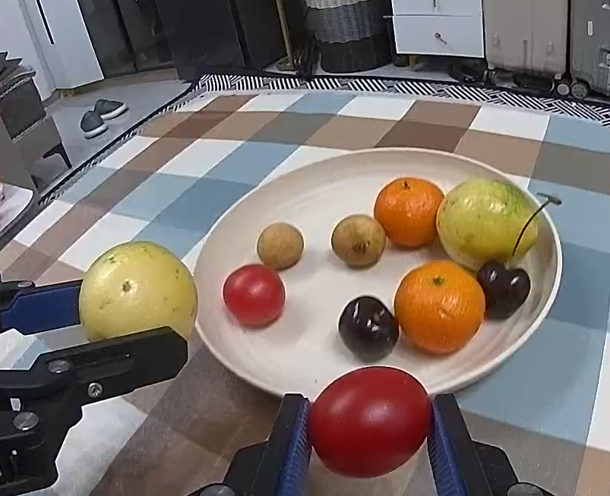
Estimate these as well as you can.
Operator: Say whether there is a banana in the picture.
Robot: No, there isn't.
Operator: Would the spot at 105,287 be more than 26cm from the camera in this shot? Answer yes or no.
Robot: No
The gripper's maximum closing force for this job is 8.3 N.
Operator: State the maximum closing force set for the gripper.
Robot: The maximum closing force is 8.3 N.
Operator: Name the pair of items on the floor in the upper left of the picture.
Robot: A pair of dark slippers
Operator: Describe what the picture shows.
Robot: A round, pale plate of assorted fruit sits on a checked tablecloth in a room, while grippers at the left and bottom hold a yellowish round fruit and a shiny red one.
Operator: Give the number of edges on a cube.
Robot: 12 edges
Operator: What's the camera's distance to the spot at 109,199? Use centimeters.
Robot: Looks like 46.2cm.
